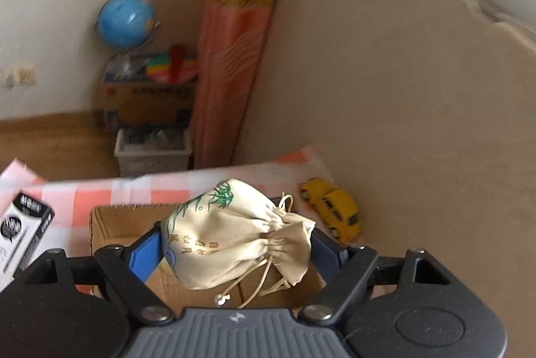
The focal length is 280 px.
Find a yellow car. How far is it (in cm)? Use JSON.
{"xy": [331, 202], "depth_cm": 37.6}
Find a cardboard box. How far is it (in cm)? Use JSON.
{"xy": [113, 224], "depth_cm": 28.1}
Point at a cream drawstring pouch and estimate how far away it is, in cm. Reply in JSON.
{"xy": [230, 231], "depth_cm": 13.3}
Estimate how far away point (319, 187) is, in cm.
40.2
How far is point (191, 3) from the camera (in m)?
0.91
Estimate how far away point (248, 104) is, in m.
0.84
